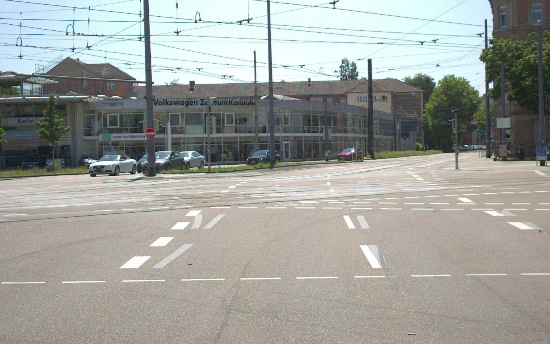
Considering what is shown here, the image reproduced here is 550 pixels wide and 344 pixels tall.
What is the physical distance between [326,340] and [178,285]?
3.76 metres

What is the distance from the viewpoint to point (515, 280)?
11.8 m

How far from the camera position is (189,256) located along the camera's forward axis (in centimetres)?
1452

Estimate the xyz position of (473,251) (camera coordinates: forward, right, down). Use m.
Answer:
(15.23, 3.11, 1.28)

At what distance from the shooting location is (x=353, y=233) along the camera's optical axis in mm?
17985

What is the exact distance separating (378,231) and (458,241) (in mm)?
2085

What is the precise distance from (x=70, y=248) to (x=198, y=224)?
4.42m

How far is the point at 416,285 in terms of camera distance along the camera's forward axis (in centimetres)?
1144

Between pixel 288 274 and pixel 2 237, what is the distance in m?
6.98

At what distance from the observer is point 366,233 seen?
1790 centimetres

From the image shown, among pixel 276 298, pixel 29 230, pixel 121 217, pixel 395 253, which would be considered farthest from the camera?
pixel 121 217

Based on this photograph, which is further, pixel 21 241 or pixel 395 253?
pixel 21 241

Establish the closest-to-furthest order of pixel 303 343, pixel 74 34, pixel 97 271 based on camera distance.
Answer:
pixel 303 343
pixel 97 271
pixel 74 34

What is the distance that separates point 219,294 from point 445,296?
8.01ft

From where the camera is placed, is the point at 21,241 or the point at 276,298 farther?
the point at 21,241

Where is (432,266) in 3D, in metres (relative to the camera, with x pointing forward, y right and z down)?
(13.27, 2.16, 1.31)

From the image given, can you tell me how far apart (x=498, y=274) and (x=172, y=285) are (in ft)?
13.4

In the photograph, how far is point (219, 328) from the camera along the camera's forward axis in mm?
8568

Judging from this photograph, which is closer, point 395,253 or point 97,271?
point 97,271

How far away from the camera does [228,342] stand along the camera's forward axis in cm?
798

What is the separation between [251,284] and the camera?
37.7 ft

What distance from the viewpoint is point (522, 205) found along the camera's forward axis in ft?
81.1

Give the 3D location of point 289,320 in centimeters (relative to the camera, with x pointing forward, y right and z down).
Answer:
(894, 15, 138)
